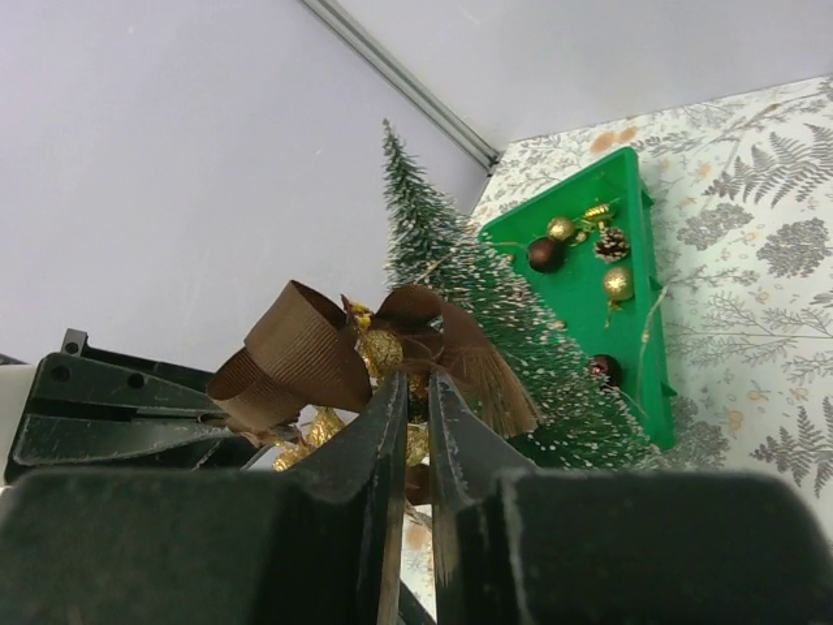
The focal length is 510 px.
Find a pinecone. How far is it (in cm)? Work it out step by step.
Position in the image: (612, 248)
Endpoints: (612, 228), (612, 262)
Size in pixels = 262 - 228 = 34 px
True size: about 3.9 cm
Depth = focal length * true size / size in pixels = 510 * 3.9 / 34 = 58.5 cm
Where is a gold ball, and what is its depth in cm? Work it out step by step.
Position in the image: (617, 279)
Endpoints: (618, 267), (618, 301)
Size in pixels = 301 - 267 = 34 px
True size: about 3.7 cm
Depth = focal length * true size / size in pixels = 510 * 3.7 / 34 = 55.5 cm
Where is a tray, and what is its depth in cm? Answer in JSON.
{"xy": [570, 292], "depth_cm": 64.7}
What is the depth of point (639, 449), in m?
0.243
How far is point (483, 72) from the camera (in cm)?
79.3
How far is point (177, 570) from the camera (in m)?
0.030
